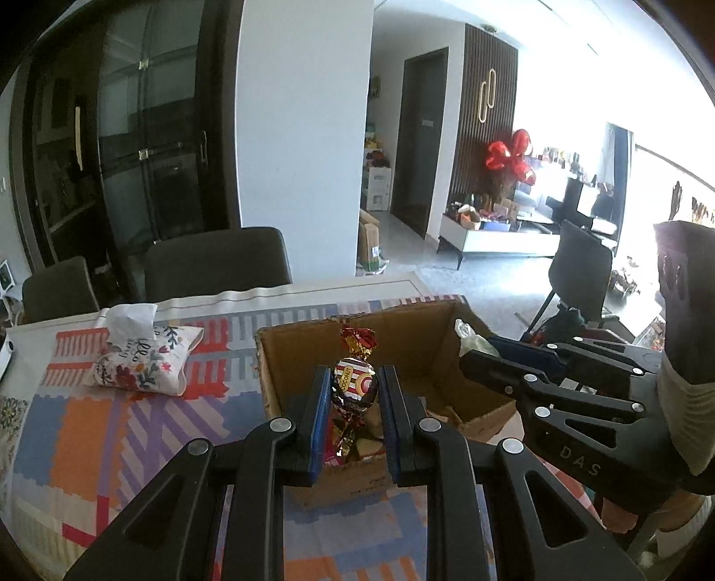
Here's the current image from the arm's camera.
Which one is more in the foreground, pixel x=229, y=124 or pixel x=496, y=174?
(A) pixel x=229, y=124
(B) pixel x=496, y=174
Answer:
(A)
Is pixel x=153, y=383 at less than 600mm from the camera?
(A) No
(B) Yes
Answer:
(B)
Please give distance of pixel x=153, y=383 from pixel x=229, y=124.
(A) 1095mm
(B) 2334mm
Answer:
(A)
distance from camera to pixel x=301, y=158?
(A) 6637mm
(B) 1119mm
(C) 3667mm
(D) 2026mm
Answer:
(B)
